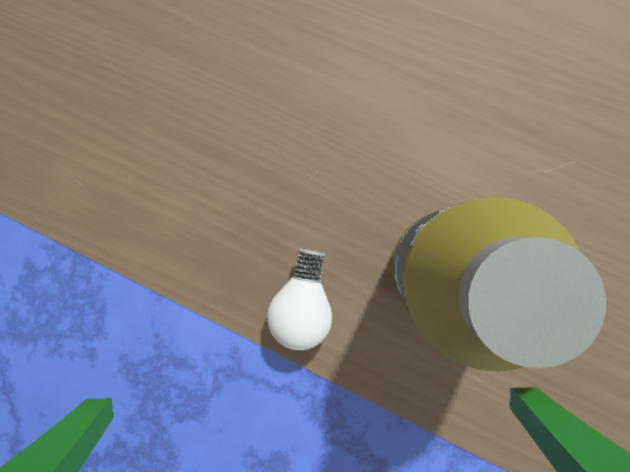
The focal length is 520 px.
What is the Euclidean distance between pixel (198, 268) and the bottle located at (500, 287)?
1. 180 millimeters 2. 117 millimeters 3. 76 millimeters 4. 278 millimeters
1.
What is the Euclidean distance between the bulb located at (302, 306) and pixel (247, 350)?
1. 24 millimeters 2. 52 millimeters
2.
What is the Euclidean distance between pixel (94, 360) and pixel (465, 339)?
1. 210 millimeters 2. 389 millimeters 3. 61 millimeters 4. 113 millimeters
1.
